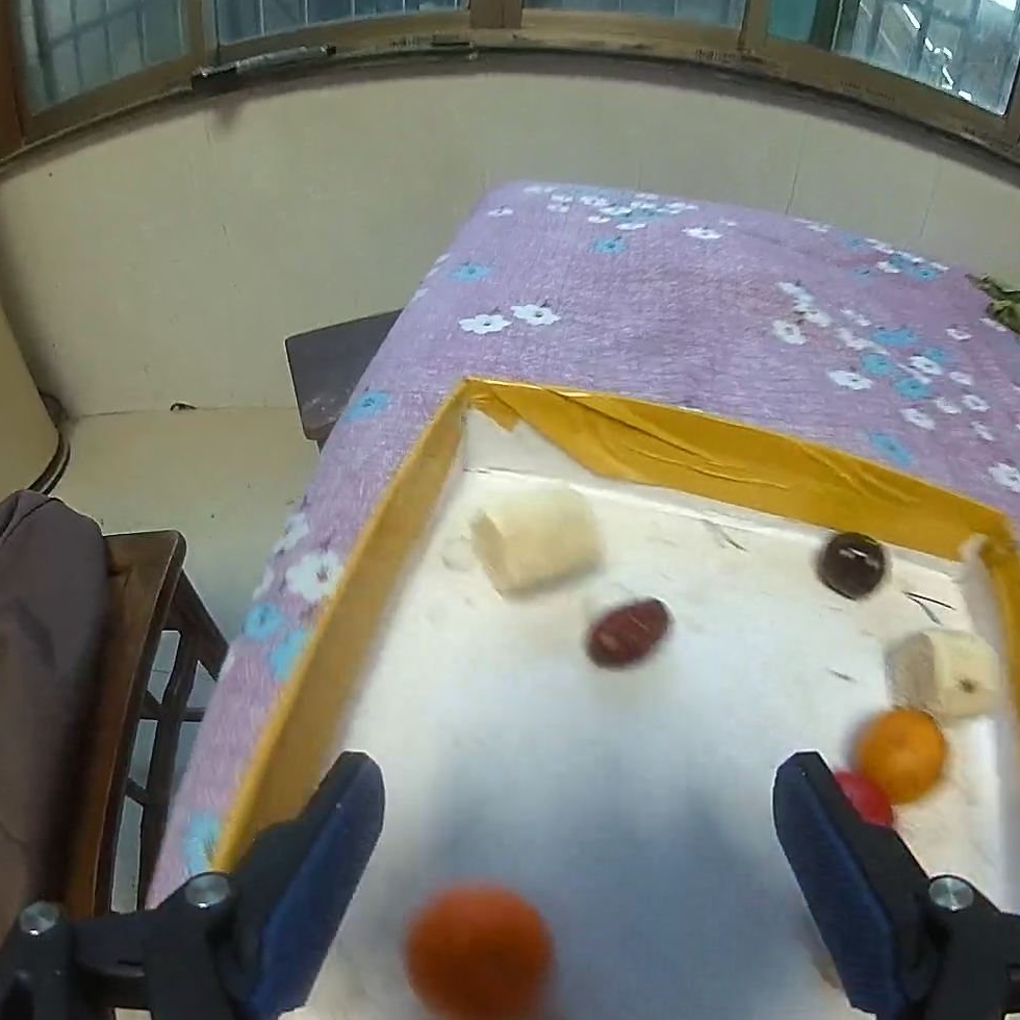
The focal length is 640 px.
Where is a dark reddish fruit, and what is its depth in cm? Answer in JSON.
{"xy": [623, 636], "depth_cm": 19.8}
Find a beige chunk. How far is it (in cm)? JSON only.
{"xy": [947, 673], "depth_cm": 17.7}
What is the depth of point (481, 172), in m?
1.008
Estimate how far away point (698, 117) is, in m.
0.904
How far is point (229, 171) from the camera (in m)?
0.956
